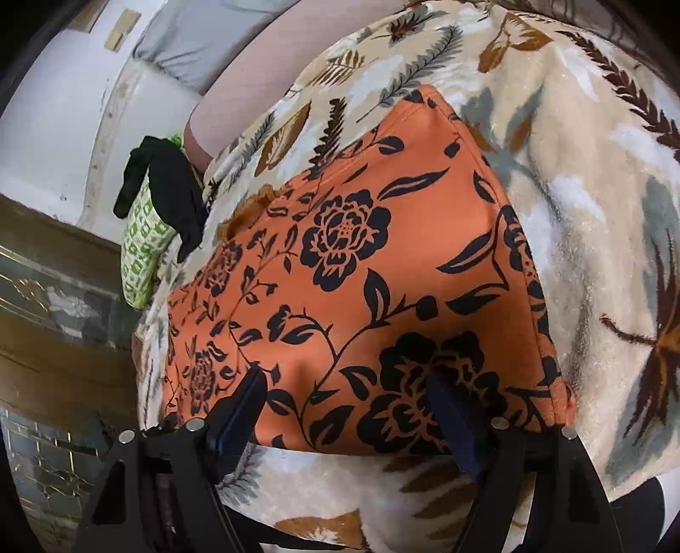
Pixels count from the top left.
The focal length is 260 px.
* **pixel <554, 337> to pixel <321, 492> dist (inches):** 7.0
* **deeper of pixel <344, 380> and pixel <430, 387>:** pixel <344, 380>
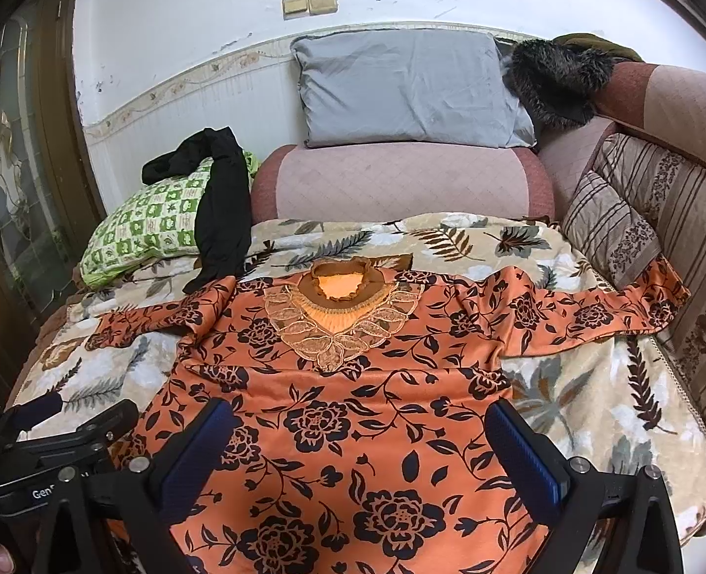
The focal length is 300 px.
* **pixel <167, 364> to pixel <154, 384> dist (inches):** 1.7
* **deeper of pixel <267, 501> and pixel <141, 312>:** pixel <141, 312>
